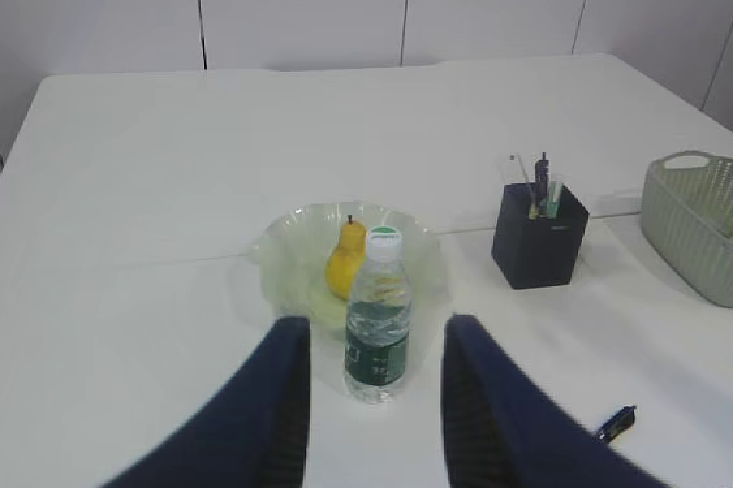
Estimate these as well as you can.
[request] left/right distance from the fingertips to the bottle
[reply] 8 mm right
[request] How far in front of the end effector tip, along its axis, is the bottle?
[reply] 379 mm
